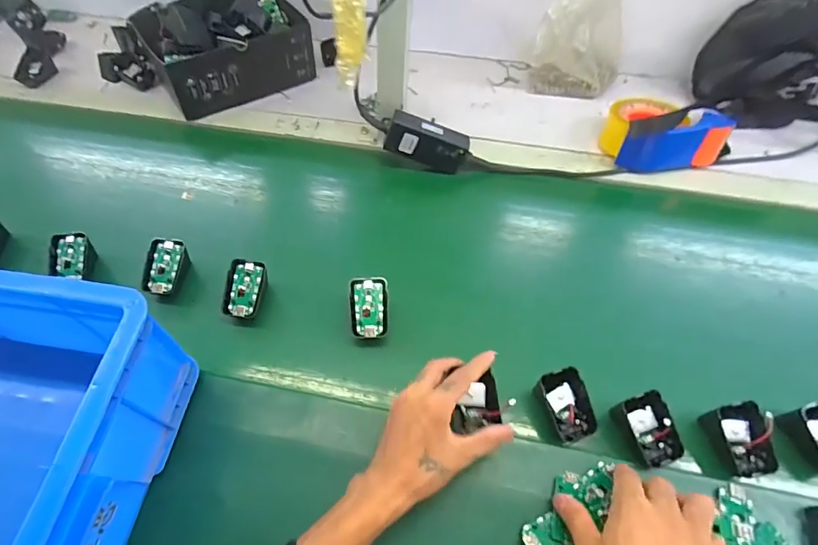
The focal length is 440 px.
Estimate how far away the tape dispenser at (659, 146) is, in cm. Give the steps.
Edges: (600, 132), (724, 149)
Physical size ≈ 17.9 cm
Apparent size = √((724 − 600)² + (149 − 132)²) = 125 px
Depth = focal length × physical size ÷ apparent size = 440 × 17.9 ÷ 125 = 63.0 cm
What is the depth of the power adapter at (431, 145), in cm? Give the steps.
Edges: (388, 127), (466, 158)
Physical size ≈ 11.7 cm
Apparent size = √((466 − 388)² + (158 − 127)²) = 84 px
Depth = focal length × physical size ÷ apparent size = 440 × 11.7 ÷ 84 = 61.3 cm
